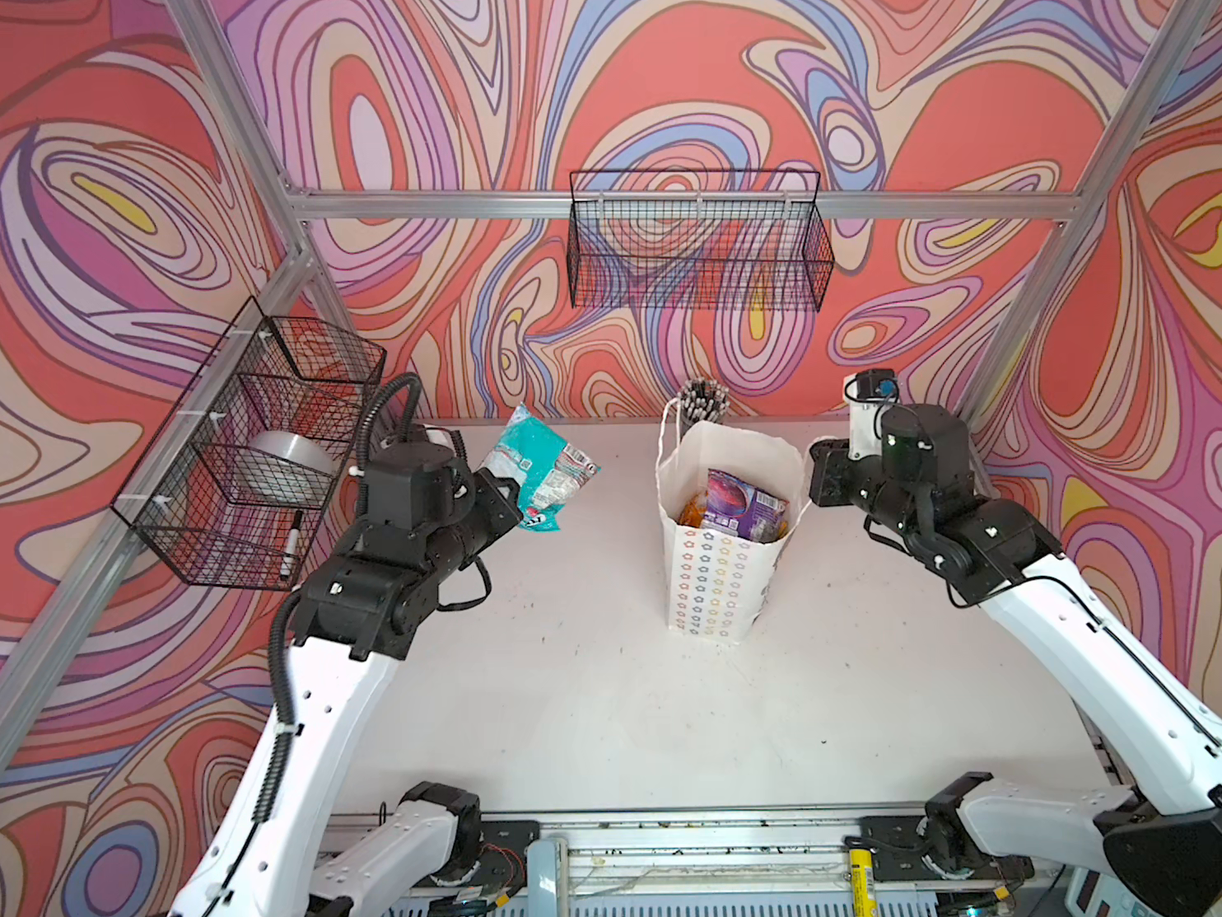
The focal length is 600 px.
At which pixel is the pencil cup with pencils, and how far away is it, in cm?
(702, 400), 101.2 cm
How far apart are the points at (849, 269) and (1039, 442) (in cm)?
44.8
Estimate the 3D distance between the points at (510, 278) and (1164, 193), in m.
0.952
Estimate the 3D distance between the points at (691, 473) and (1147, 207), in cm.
72.2
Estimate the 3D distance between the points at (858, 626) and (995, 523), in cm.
49.5
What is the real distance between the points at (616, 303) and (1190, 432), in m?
0.848
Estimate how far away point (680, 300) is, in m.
1.094
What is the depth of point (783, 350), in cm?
116.9
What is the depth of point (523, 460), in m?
0.715
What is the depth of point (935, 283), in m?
1.054
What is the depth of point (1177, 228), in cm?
77.2
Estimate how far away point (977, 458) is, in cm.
124.6
